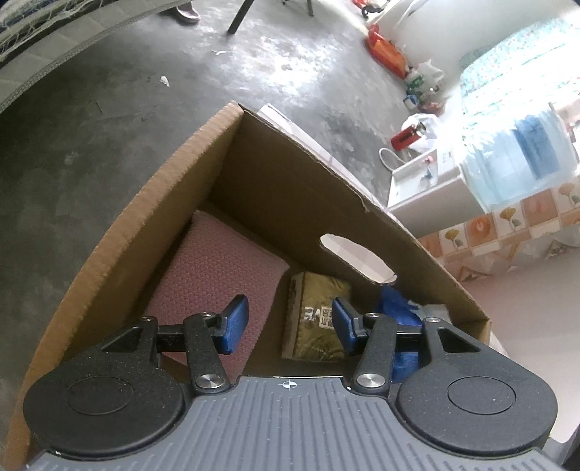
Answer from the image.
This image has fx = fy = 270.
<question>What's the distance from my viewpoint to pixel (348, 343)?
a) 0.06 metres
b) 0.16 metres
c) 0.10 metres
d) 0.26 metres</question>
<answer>c)</answer>
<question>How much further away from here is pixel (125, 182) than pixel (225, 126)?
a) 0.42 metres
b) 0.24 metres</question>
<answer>a)</answer>
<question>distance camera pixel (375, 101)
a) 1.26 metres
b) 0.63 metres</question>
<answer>a)</answer>
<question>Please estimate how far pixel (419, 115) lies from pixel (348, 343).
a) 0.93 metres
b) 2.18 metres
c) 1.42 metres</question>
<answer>c)</answer>
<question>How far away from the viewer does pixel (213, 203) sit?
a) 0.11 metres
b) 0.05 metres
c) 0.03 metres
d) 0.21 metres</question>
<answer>d)</answer>
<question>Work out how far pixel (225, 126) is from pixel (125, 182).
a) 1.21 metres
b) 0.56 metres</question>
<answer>b)</answer>
